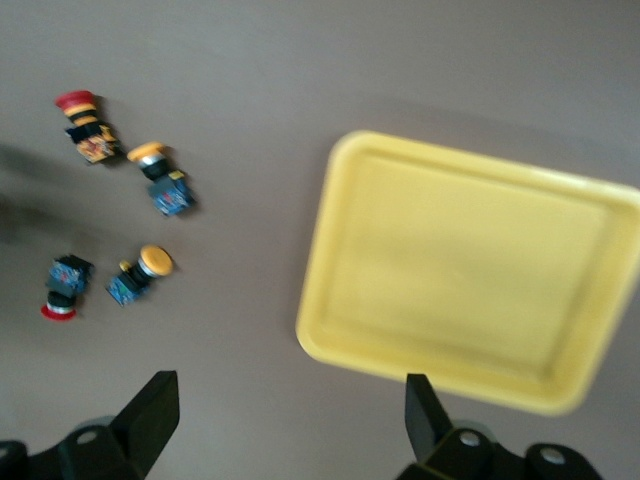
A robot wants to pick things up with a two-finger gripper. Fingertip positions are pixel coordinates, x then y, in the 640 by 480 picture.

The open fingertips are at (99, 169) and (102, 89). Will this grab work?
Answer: Yes

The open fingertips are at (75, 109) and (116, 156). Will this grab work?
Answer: No

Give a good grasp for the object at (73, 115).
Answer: [[76, 150], [116, 114]]

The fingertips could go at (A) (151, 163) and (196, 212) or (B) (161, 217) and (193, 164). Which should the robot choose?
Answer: B

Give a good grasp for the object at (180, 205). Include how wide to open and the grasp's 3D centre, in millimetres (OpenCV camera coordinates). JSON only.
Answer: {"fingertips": [[139, 193], [198, 162]], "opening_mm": 83, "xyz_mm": [-178, -73, 445]}

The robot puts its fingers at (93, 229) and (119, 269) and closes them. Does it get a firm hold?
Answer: No

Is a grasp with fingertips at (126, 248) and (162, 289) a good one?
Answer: Yes

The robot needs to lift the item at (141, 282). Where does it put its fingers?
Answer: [[125, 252], [158, 290]]

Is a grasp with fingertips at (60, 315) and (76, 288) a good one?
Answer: No

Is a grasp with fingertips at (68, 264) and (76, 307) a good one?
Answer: No

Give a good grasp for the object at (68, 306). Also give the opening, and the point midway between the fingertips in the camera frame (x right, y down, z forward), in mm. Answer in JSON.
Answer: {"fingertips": [[67, 252], [76, 318]], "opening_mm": 90, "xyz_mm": [-322, 57, 494]}

